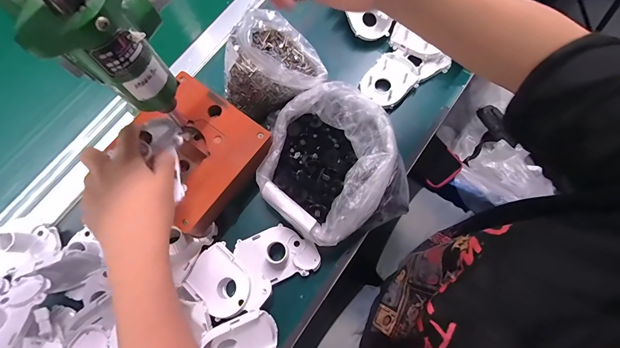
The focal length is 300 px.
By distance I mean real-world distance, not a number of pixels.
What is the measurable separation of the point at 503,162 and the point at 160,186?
61.1 cm

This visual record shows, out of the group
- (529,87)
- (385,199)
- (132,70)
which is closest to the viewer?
(132,70)

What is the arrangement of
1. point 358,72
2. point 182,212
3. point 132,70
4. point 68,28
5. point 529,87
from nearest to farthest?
point 68,28 → point 132,70 → point 529,87 → point 182,212 → point 358,72

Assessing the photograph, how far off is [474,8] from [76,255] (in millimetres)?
487

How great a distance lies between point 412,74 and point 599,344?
1.177 ft

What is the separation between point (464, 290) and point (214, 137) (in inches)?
12.11

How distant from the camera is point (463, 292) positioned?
26.6 cm

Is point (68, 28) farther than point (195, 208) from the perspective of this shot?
No

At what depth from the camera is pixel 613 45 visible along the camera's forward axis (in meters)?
0.271

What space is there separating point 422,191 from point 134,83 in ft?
1.644

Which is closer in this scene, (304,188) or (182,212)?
(182,212)

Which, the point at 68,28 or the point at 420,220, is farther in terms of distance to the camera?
the point at 420,220

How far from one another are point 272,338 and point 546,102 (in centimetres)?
37.4

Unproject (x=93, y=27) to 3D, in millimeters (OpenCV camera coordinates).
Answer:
(-131, -88, 184)

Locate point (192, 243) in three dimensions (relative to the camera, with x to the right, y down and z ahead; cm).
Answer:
(-14.7, 8.7, 38.2)

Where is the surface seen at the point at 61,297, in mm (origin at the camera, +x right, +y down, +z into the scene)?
(-304, 151, 373)

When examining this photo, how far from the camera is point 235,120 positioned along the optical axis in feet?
1.237

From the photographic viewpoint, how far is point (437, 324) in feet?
0.871

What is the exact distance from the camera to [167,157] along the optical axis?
11.75 inches

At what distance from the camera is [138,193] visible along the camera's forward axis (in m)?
0.270

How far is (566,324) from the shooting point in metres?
0.208

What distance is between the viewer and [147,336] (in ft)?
0.782

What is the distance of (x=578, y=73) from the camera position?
0.266m
